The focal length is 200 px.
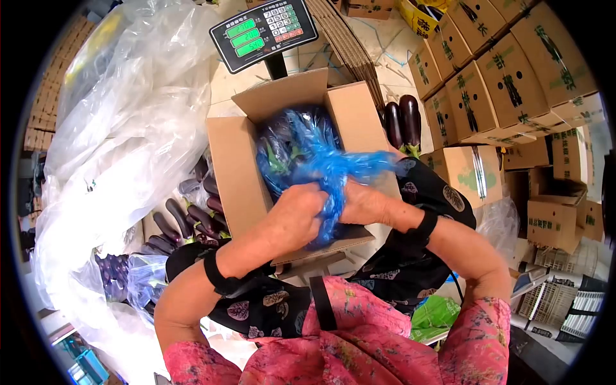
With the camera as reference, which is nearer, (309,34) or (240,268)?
(240,268)

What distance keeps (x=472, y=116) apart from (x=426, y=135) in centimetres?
29.4

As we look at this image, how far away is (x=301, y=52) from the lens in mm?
650

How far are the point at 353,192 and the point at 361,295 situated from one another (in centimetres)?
24.8

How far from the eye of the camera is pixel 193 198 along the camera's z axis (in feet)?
2.192

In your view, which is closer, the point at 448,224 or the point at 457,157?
the point at 448,224

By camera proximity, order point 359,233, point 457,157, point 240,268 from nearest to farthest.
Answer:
point 240,268
point 359,233
point 457,157

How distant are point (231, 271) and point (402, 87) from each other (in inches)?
33.19

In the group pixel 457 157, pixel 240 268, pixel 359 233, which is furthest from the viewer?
pixel 457 157

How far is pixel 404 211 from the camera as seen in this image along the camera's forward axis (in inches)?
9.53

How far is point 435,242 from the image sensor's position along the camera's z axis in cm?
23.0

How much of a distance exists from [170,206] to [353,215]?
776mm

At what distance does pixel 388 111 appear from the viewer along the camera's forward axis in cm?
62.9

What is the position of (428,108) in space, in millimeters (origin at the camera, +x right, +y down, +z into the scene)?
(450, -363, 641)

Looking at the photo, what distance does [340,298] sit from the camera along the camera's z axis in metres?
0.376

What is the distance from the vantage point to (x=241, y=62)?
1.200 ft

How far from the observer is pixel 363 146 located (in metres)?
0.366

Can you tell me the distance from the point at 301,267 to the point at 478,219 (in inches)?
31.64

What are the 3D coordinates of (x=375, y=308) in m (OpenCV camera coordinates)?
(0.126, 0.235, 0.361)

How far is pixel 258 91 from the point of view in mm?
303

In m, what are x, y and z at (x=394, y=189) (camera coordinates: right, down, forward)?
(0.151, -0.019, 0.366)

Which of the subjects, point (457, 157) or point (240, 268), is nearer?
point (240, 268)

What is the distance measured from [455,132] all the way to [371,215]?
0.513 metres
